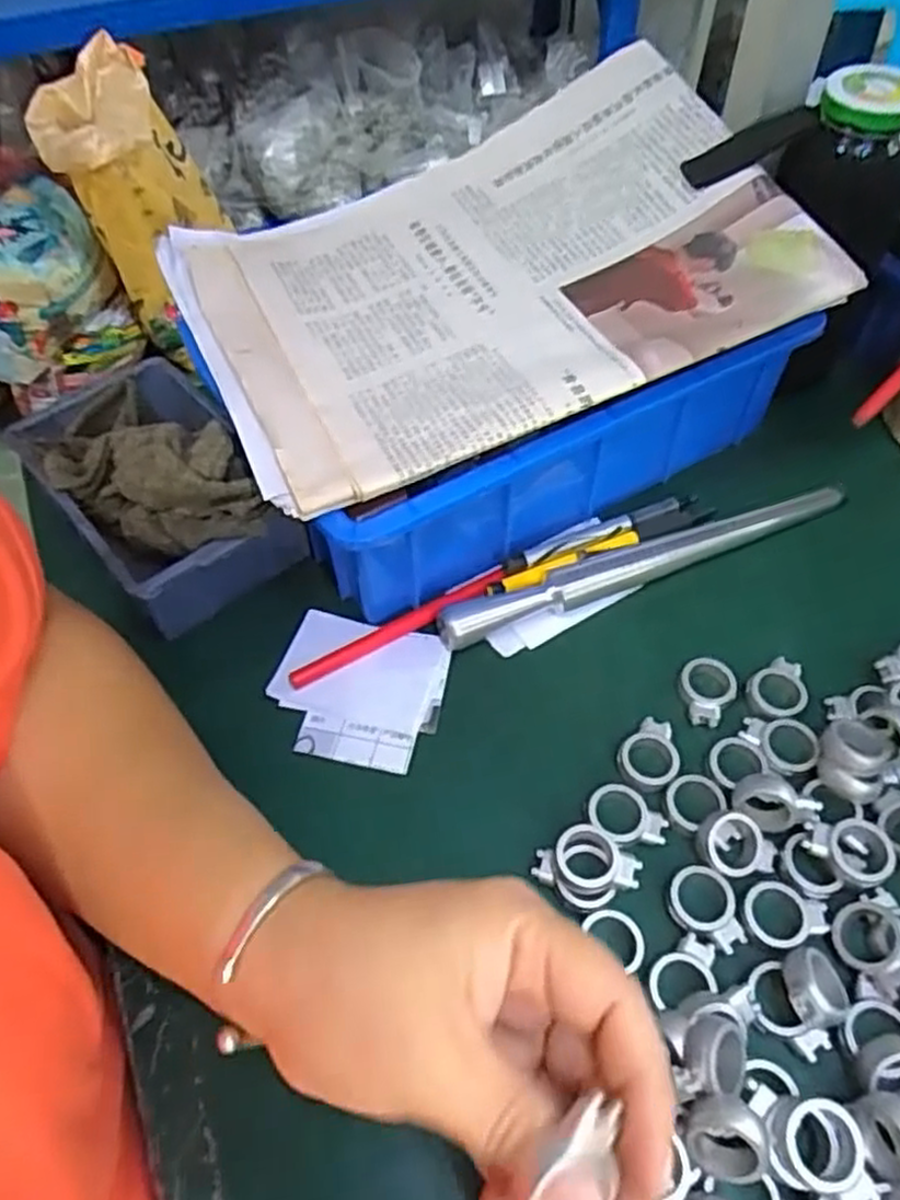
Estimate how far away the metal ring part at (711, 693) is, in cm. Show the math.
Endpoints: (708, 657), (708, 728)
Real size ≈ 3.4 cm
Size in pixels = 728 − 657 = 71 px
Focal length ≈ 800 px
Depth = focal length × real size / size in pixels = 800 × 3.4 / 71 = 38.3 cm
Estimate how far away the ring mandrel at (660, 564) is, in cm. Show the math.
Endpoints: (440, 633), (845, 495)
Real size ≈ 22.2 cm
Size in pixels = √((845 − 440)² + (633 − 495)²) = 428 px
Depth = focal length × real size / size in pixels = 800 × 22.2 / 428 = 41.5 cm
